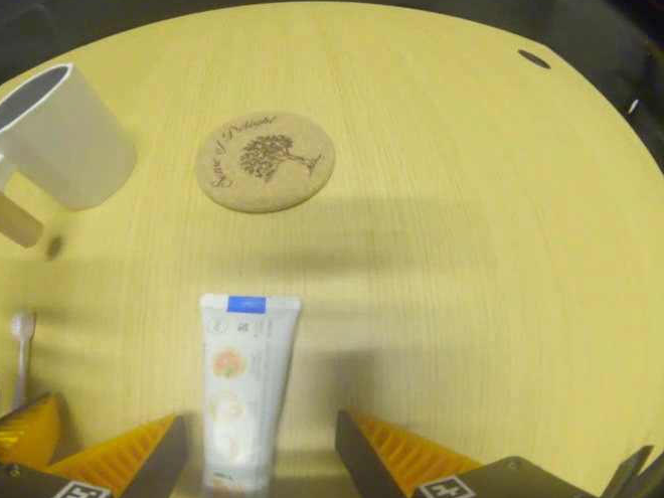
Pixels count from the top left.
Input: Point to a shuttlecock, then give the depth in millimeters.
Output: not in this picture
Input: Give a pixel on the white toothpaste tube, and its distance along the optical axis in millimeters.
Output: (239, 409), 124 millimetres
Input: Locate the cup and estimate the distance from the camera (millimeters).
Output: (60, 141), 130 millimetres
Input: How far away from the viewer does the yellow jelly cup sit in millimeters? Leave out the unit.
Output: not visible
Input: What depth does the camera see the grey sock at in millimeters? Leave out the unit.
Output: no grey sock visible
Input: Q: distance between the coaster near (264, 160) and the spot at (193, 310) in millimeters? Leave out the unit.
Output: 114
